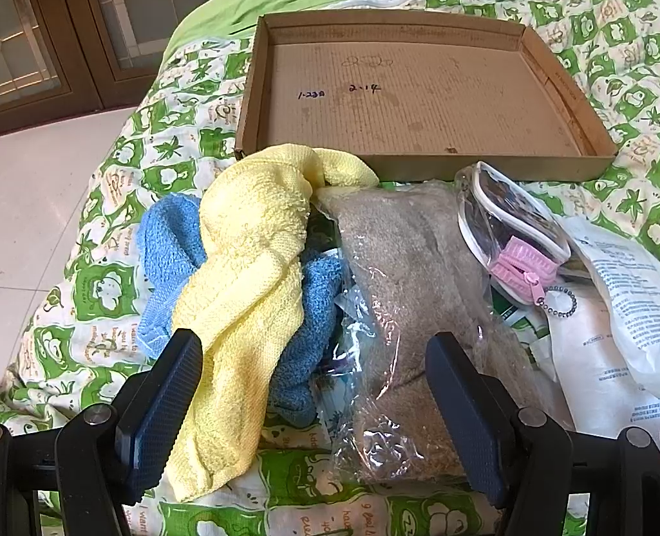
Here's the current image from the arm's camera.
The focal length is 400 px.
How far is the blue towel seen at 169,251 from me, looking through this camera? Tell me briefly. Close to 0.200 m.
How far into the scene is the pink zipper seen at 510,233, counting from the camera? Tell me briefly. Close to 0.178 m.
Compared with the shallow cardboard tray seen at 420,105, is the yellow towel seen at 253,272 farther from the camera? no
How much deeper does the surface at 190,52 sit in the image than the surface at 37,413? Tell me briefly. 0.243 m farther.
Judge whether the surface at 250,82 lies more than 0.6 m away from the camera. no
